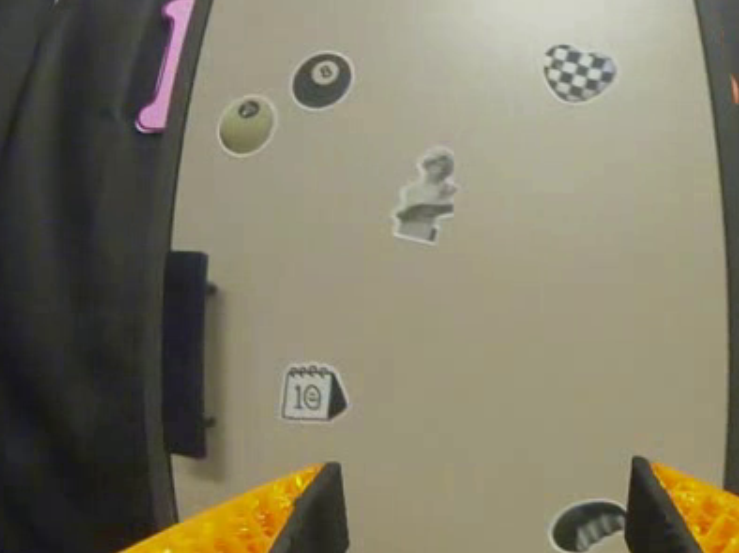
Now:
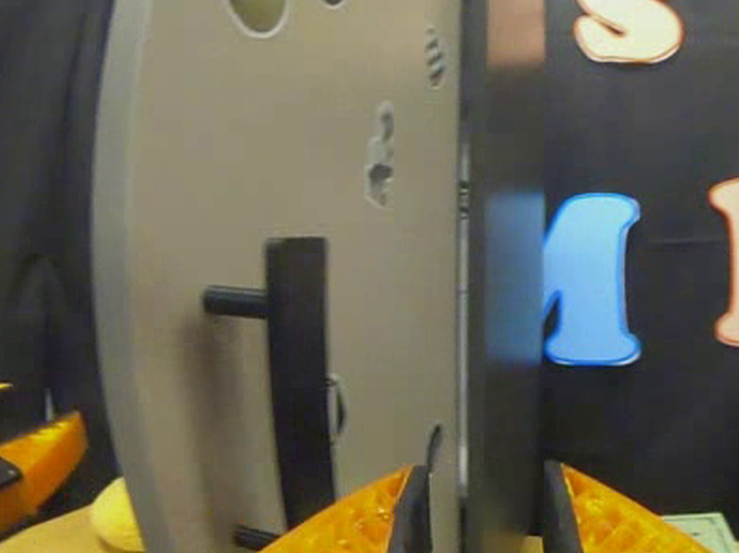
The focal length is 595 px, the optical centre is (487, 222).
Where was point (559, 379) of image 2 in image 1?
hidden
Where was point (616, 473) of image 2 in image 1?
hidden
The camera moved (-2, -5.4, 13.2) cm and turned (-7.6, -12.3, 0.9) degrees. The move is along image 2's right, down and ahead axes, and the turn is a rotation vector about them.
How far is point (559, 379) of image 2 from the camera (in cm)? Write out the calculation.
In image 1: hidden, so can't triangulate
Depth ≈ 94.1 cm
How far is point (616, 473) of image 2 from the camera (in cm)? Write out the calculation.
In image 1: hidden, so can't triangulate
Depth ≈ 91.0 cm
